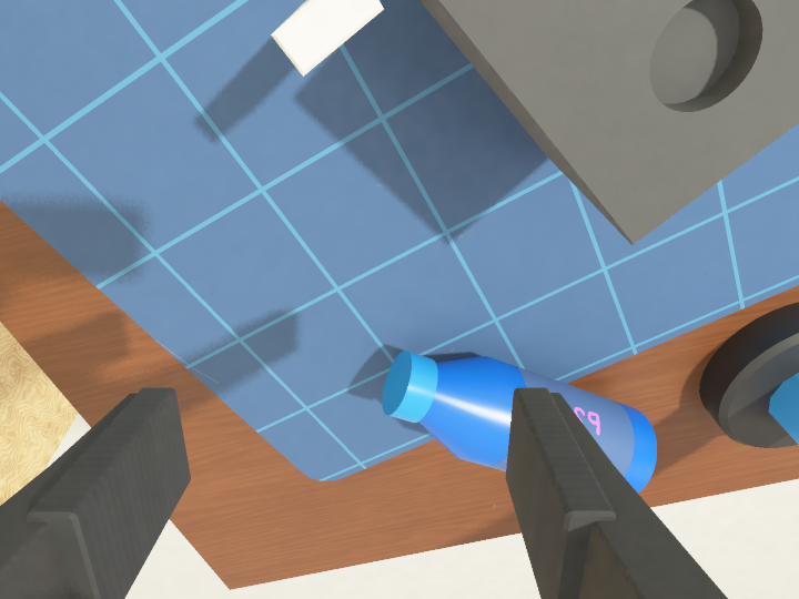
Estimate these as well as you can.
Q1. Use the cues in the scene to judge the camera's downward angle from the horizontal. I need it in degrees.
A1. 56

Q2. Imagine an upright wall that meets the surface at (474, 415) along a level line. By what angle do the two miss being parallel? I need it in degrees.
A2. 52

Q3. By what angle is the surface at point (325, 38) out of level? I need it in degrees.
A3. 0

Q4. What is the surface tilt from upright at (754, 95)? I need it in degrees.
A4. 90

